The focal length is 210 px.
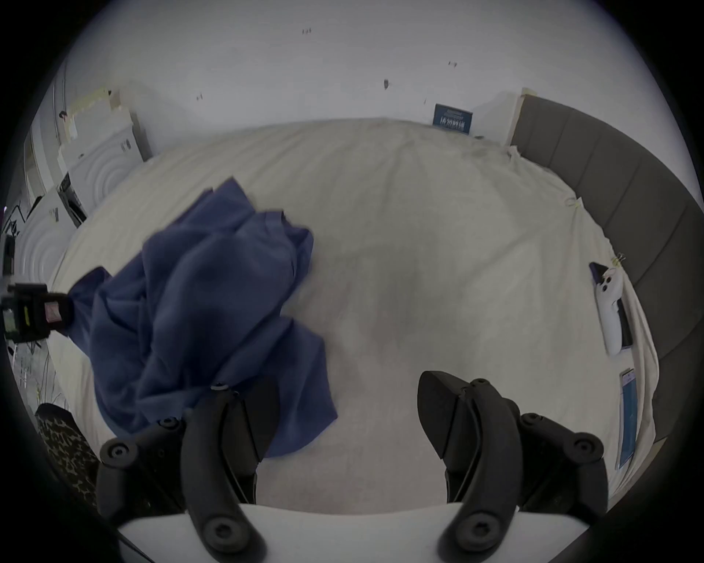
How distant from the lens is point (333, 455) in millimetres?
106

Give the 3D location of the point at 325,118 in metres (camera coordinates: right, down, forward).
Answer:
(-0.122, -0.740, 0.753)

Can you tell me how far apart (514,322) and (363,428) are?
16.5cm

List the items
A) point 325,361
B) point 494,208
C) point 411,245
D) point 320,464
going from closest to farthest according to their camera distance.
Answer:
point 320,464 → point 325,361 → point 411,245 → point 494,208

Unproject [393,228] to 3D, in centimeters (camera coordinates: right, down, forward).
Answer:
(4.7, -6.2, 23.3)

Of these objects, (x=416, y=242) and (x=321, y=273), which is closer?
(x=321, y=273)

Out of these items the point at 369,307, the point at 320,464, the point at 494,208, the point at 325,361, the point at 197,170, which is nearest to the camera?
the point at 320,464

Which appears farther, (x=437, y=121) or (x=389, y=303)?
(x=437, y=121)

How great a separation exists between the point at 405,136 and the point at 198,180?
21.69 inches

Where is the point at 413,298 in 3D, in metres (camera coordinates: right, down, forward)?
(0.054, 0.015, 0.179)

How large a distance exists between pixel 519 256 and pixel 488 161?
0.362 m

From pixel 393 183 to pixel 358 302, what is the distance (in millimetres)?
217

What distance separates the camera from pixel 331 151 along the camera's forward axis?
391 mm

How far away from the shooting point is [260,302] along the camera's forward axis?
159mm

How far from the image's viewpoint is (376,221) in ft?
0.788

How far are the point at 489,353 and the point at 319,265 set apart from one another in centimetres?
17.6

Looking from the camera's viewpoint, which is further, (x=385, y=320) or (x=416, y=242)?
(x=416, y=242)

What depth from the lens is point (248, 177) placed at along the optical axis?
1.068 ft

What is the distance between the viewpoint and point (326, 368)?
0.474ft

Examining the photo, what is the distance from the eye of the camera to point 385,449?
10.9cm

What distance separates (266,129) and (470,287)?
2.840 ft

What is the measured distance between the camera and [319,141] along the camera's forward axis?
0.447 metres

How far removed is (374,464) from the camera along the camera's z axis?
0.103 m
